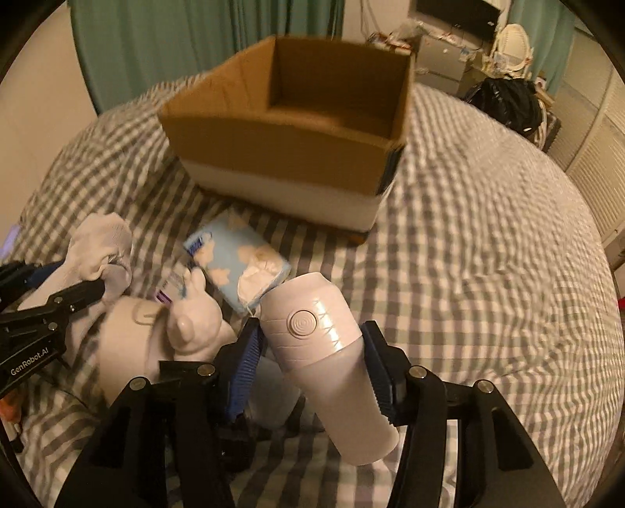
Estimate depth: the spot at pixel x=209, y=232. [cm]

about 17.9 centimetres

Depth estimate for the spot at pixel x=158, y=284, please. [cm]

about 17.9 centimetres

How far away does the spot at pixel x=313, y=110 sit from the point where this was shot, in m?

about 0.293 metres

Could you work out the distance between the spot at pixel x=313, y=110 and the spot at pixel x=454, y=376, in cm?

about 35.2 centimetres

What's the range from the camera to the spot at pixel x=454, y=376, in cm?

about 13.8 centimetres

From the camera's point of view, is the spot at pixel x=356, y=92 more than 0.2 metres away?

yes

